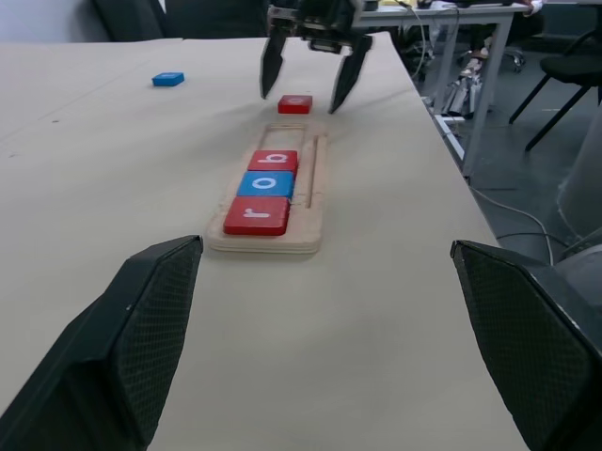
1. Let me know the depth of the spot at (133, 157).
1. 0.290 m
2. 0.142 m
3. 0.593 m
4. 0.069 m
1
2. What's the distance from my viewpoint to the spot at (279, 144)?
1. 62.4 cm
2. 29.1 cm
2
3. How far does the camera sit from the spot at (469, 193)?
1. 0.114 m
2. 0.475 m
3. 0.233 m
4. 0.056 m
3
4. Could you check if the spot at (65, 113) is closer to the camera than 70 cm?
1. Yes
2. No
1
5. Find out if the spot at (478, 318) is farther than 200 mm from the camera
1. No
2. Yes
1
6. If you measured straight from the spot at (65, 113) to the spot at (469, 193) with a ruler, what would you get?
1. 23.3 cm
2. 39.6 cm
2
